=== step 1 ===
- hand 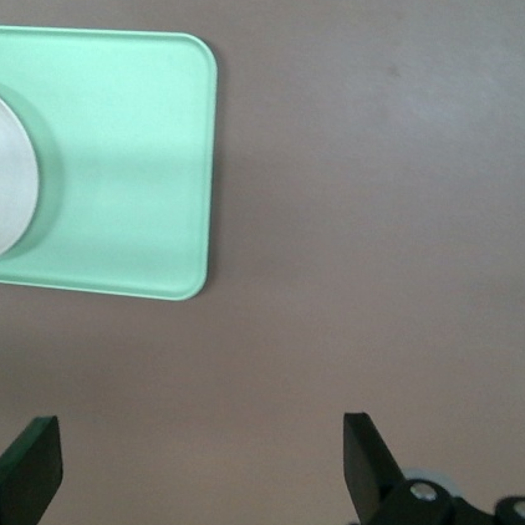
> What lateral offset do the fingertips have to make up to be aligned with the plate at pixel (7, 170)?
The left-right offset of the plate at pixel (7, 170) with respect to the end effector is 22.5 centimeters to the left.
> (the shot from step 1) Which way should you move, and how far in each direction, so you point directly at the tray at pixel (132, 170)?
The planar move that aligns the end effector with the tray at pixel (132, 170) is 9.0 centimeters to the left and 9.9 centimeters up.
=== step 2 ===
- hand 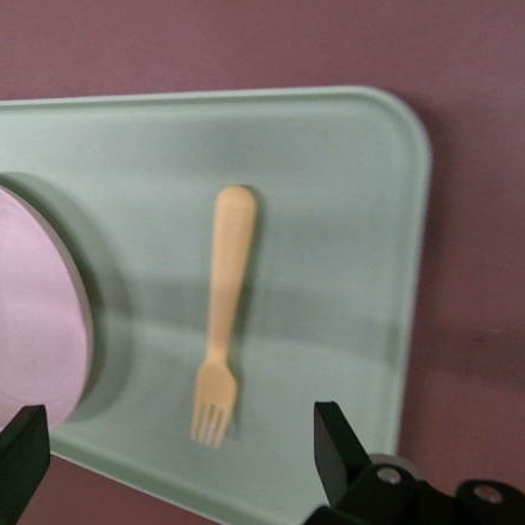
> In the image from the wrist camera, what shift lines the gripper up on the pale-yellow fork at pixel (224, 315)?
The sideways and vertical offset from the gripper's axis to the pale-yellow fork at pixel (224, 315) is 1.9 centimeters to the right and 1.0 centimeters up.
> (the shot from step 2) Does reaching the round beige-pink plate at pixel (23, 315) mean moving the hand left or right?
Relative to my fingers, the round beige-pink plate at pixel (23, 315) is on my left.
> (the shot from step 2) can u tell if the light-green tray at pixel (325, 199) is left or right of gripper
The light-green tray at pixel (325, 199) lies to the gripper's right.
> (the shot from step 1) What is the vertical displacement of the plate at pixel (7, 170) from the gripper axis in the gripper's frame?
The up/down move of the end effector in its own frame that lines it up with the plate at pixel (7, 170) is 10.0 centimeters up.
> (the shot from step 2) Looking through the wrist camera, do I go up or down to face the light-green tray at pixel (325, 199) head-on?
From the wrist cam's viewpoint, getting the tool on the light-green tray at pixel (325, 199) means going up.
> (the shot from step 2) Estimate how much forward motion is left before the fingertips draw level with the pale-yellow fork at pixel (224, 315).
Measured along the approach axis, the fingertips are short of the pale-yellow fork at pixel (224, 315) by 9.5 centimeters.
